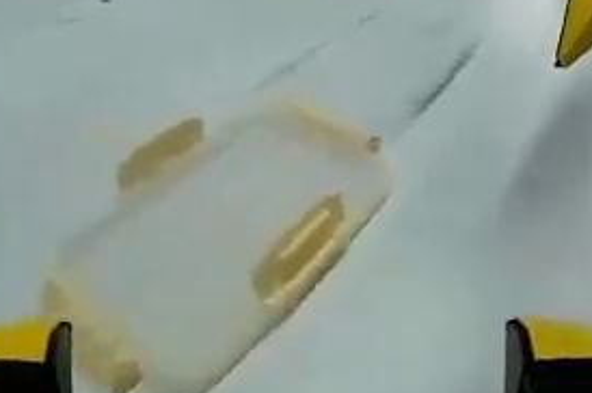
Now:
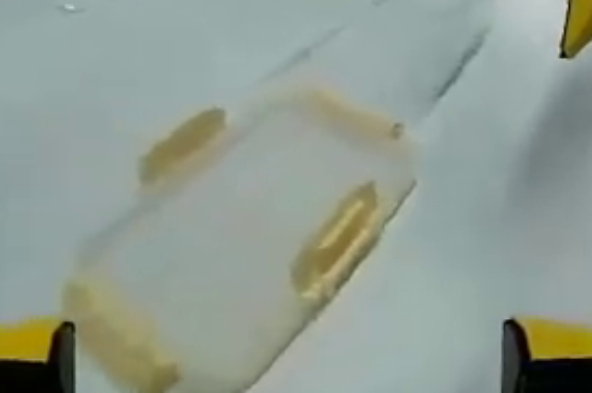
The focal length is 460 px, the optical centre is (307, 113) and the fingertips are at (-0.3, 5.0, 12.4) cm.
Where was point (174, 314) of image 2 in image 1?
[143, 315]
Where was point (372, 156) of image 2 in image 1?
[351, 169]
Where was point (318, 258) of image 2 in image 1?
[280, 266]
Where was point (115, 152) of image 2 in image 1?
[97, 158]
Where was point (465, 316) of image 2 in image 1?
[433, 328]
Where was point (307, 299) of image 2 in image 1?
[270, 305]
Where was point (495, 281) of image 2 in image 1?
[468, 294]
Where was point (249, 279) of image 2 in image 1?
[217, 285]
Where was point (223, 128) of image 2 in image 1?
[202, 139]
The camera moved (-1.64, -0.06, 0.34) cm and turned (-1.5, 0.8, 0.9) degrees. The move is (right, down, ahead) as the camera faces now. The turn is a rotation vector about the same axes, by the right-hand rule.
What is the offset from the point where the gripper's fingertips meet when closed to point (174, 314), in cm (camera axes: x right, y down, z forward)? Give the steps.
Match in image 1: (143, 315)
Lens distortion: too large to triangulate
Depth by eye ≈ 18.2 cm
Right of the camera ≈ -5.8 cm
Down from the camera ≈ 8.8 cm
Offset = (right, down, depth) - fingertips = (-5.8, 8.8, 18.2) - (-0.3, 5.0, 12.4) = (-5.5, 3.8, 5.8) cm
Would closing now pinch that exact spot? no
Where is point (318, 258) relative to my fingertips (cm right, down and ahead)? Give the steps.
Match in image 1: (280, 266)
Lens distortion: small
With the camera's turn undone = (280, 266) rotated by (1.5, -0.8, -0.9) degrees = (276, 253)
Parallax in x = 276 - 318 = -42 px
Pixels from centre = 276 - 307 = -31 px
Depth = (focal length · move right - pixels from centre · move ahead) / parallax = (460 · (-1.64) - (-31) · 0.34) / (-42) = (-754.4 - (-10.54)) / (-42) = -743.86 / (-42) = 17.7 cm
Right of the camera ≈ 0.5 cm
Down from the camera ≈ 5.8 cm
Offset = (right, down, depth) - fingertips = (0.5, 5.8, 17.7) - (-0.3, 5.0, 12.4) = (0.8, 0.8, 5.3) cm
Would closing now pinch that exact spot? no
